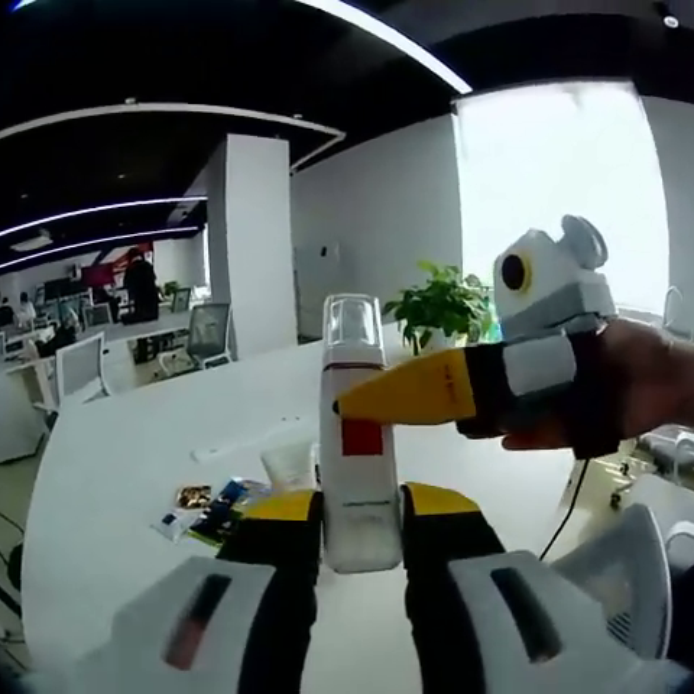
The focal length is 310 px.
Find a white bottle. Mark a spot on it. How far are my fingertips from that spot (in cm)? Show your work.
Where the fingertips would meet: pixel (349, 464), depth: about 12.4 cm
White bottle: pixel (357, 448), depth: about 10.6 cm
Ahead = object depth - fingertip depth = 10.6 - 12.4 = -1.8 cm
Right of the fingertips: about 0.3 cm
Down from the fingertips: about -1.4 cm
Distance = sqrt(ahead^2 + right^2 + down^2) = sqrt((-1.8)^2 + 0.3^2 + (-1.4)^2) = 2.3 cm
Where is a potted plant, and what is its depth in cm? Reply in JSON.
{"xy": [441, 311], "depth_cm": 101.0}
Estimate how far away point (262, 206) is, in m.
2.74
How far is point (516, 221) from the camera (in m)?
2.05
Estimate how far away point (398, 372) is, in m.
0.11
